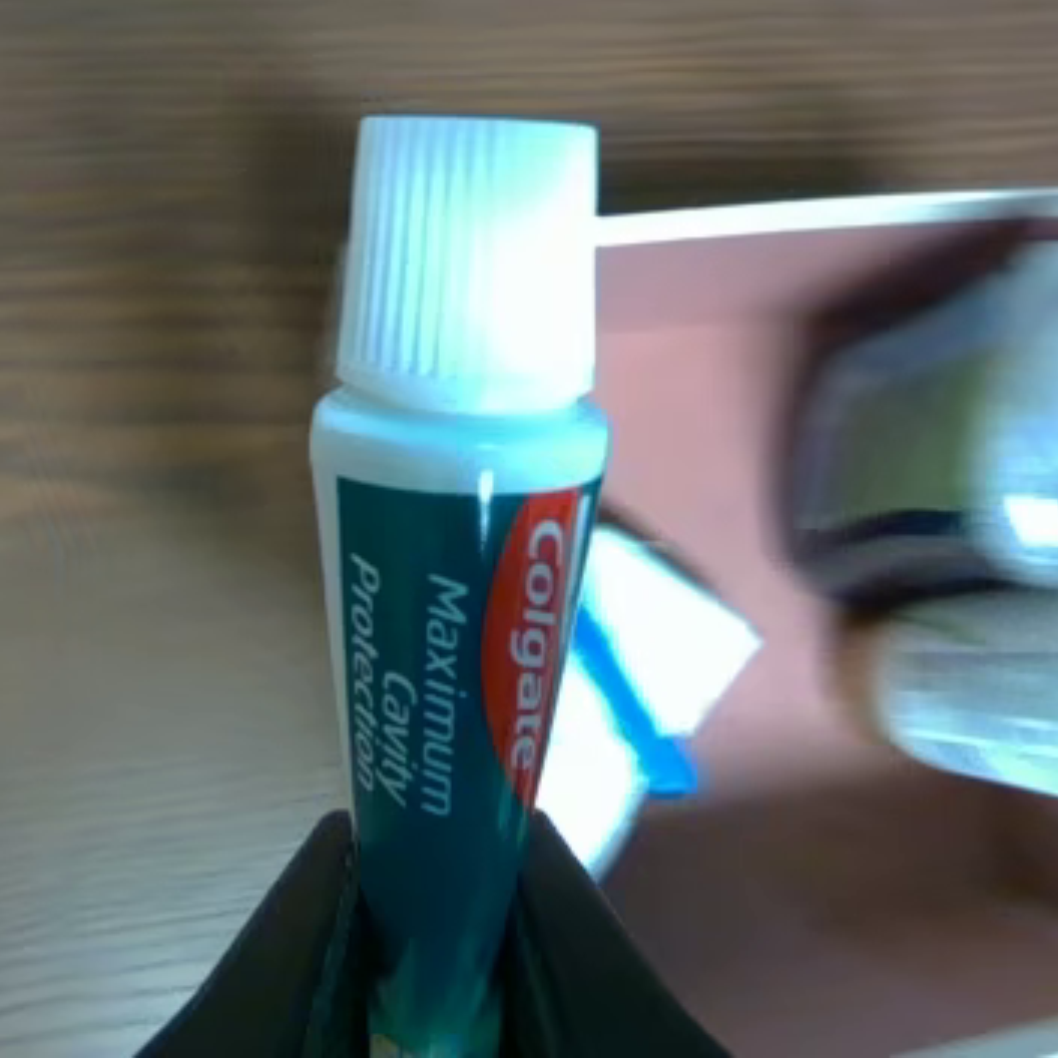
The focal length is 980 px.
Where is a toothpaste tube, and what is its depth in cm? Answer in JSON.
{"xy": [455, 578], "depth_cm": 5.8}
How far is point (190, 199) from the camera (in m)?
0.289
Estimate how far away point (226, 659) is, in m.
0.276
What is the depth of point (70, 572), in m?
0.272
